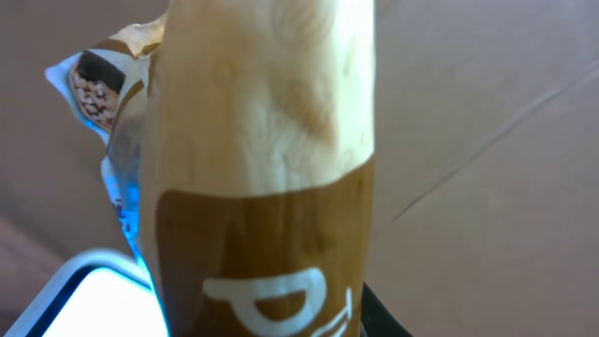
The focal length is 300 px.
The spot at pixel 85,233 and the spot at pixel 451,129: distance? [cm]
31.6 centimeters
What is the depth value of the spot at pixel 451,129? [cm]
22.4 centimeters
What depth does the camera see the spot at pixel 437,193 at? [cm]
23.8 centimeters
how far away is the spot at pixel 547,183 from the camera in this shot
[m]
0.230 meters
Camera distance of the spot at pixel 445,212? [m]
0.242 meters
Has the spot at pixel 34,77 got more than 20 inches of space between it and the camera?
no
